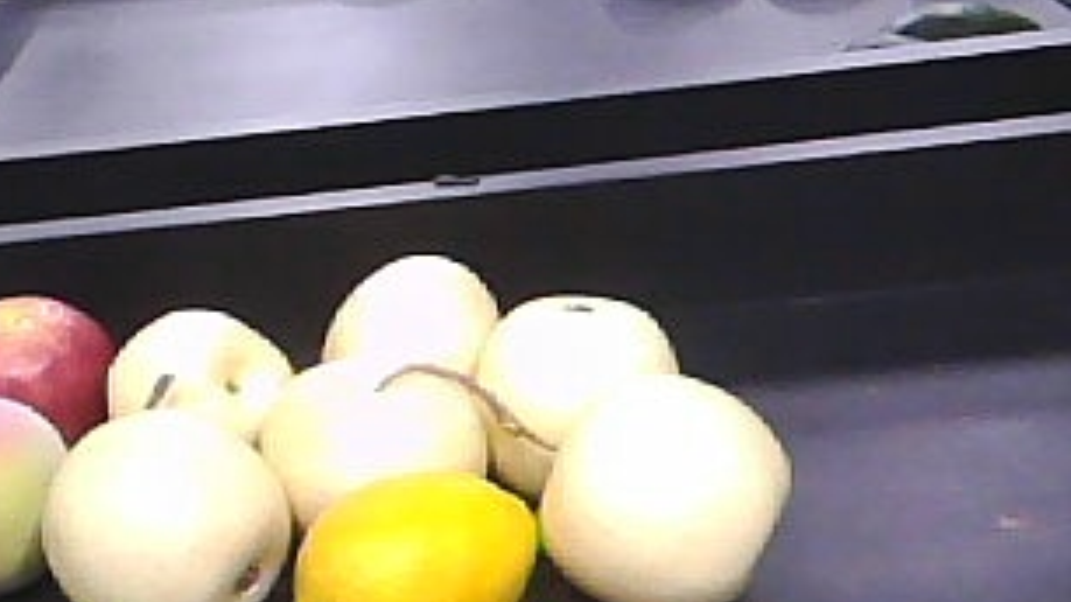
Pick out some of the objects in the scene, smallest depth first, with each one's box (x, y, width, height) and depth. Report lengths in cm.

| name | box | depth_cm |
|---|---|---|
| pale yellow round fruit | [259, 357, 227, 168] | 62.7 |
| pale yellow round fruit | [472, 294, 207, 203] | 64.9 |
| green apple | [105, 308, 189, 133] | 68.2 |
| pale yellow round fruit | [322, 252, 178, 119] | 69.6 |

